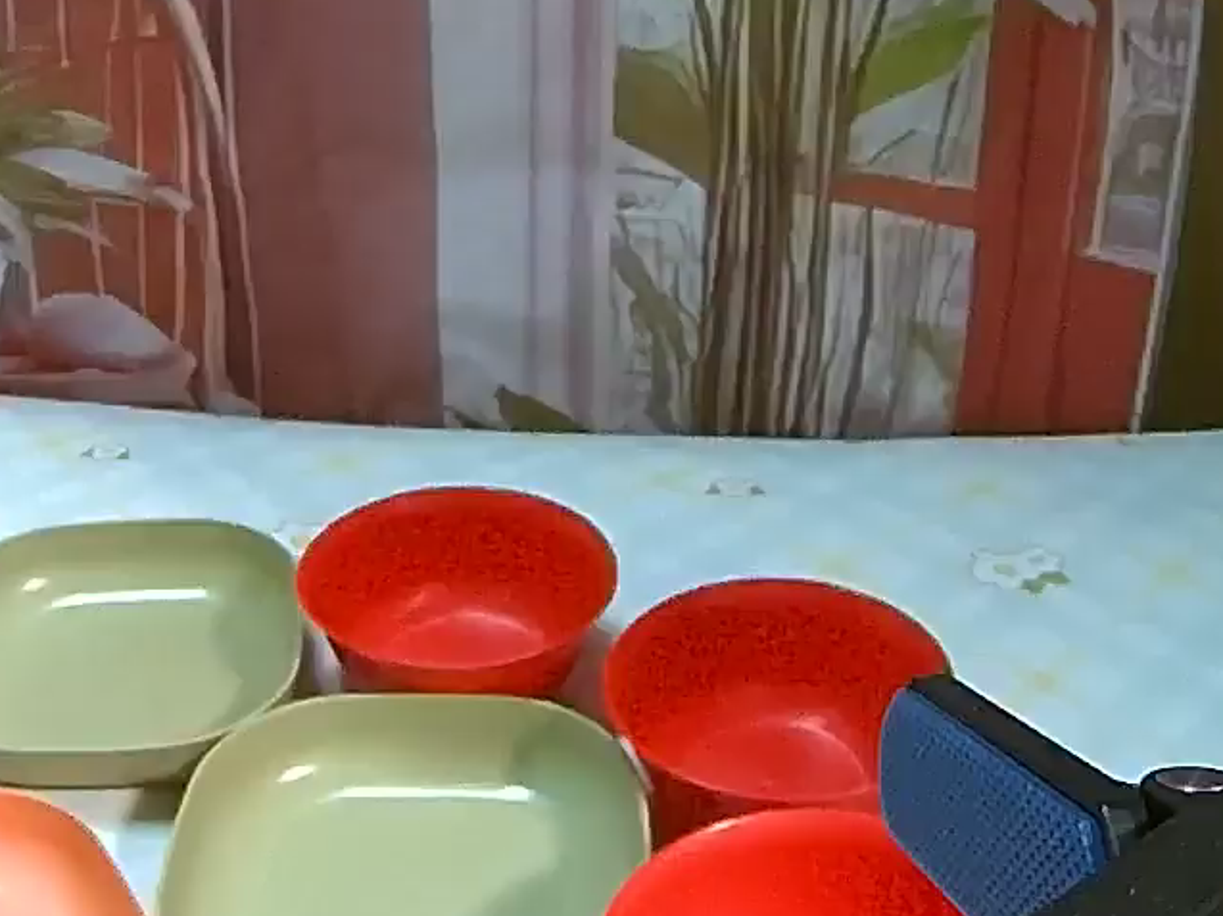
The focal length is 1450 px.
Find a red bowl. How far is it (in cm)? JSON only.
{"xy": [434, 588], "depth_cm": 56.4}
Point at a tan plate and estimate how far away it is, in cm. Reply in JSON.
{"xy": [390, 874], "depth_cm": 44.3}
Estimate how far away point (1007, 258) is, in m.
0.699
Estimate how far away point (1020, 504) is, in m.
0.634
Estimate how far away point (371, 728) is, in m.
0.480
